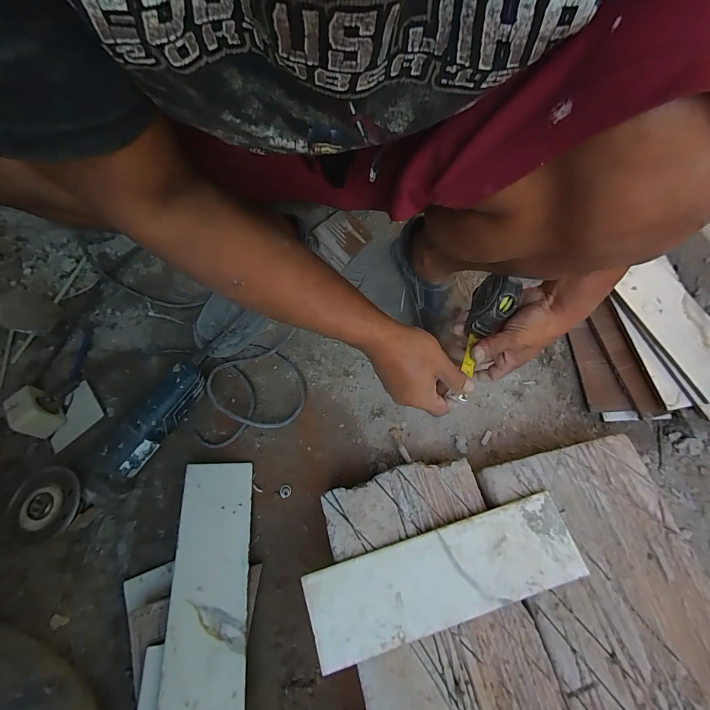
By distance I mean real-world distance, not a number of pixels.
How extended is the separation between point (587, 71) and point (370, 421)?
1.535 ft

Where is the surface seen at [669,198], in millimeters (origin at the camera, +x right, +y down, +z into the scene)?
(153, -76, 176)

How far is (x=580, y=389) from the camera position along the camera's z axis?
1.848 feet

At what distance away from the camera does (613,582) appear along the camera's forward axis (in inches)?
15.81

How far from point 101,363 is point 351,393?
1.426 ft

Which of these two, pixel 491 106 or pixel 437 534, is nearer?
pixel 491 106

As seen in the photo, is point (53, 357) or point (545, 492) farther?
point (53, 357)

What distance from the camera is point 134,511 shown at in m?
0.520

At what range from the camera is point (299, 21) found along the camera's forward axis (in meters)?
0.139

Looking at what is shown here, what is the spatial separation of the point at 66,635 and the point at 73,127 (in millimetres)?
570

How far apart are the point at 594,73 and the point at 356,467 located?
19.19 inches

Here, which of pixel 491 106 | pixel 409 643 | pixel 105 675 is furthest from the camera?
pixel 105 675

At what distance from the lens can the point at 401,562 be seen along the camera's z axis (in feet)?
1.359

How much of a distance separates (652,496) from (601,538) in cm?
8.6

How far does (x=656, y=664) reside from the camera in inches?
14.50

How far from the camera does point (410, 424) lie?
1.823 ft

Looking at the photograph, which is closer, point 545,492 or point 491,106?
point 491,106

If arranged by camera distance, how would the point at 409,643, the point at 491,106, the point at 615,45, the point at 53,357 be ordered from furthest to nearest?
the point at 53,357, the point at 409,643, the point at 491,106, the point at 615,45

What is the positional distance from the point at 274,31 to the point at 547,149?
139 mm

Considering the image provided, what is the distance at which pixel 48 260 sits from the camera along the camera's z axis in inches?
27.28

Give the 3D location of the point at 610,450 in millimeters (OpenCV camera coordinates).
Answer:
(325, 121, 461)

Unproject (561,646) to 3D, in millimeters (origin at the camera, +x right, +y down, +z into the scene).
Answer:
(217, 306, 381)

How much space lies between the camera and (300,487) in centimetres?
53.0
